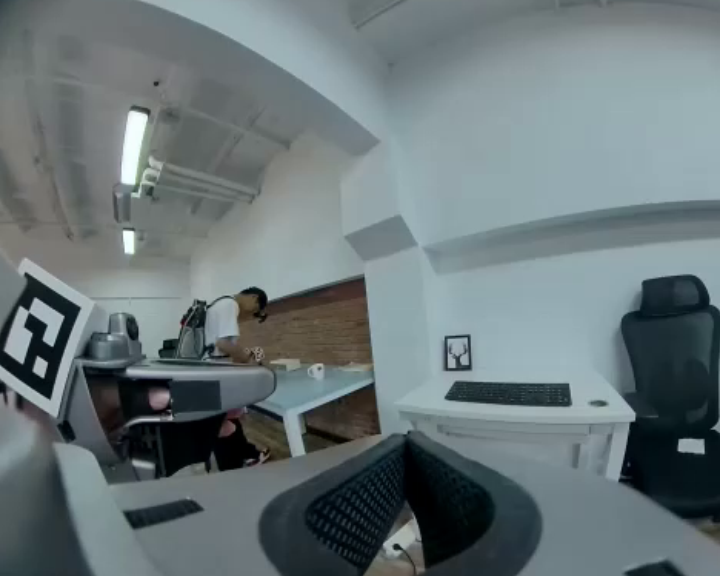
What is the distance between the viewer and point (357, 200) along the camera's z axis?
134.3cm

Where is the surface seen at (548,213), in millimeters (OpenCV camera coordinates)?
(814, -365, 810)

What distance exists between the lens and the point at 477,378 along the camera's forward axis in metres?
0.946

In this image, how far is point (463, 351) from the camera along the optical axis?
1146 mm

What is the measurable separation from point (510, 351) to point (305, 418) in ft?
6.547

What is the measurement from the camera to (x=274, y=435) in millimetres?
2125

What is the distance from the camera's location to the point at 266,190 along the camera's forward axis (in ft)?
8.739

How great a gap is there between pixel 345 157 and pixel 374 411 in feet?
5.757

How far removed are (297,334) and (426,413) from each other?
1738mm

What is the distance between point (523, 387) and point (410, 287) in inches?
30.00

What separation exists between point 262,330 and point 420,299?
2.185 meters

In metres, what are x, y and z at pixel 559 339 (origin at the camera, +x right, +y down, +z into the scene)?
(0.954, 0.232, 0.843)

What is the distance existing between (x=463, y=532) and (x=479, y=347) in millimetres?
1249

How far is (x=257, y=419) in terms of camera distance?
257.1cm

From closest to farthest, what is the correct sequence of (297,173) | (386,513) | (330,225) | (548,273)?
(386,513)
(548,273)
(330,225)
(297,173)

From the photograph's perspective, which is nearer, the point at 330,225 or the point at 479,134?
the point at 479,134

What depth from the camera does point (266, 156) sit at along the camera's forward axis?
8.731 ft

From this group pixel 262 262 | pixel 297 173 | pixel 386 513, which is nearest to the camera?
pixel 386 513

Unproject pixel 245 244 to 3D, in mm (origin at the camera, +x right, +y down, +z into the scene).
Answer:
(-1445, -561, 2907)

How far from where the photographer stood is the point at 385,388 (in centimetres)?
129.4

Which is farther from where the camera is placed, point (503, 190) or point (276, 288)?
point (276, 288)

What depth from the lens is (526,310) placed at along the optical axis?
3.176 feet

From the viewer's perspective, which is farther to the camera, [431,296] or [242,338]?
[242,338]
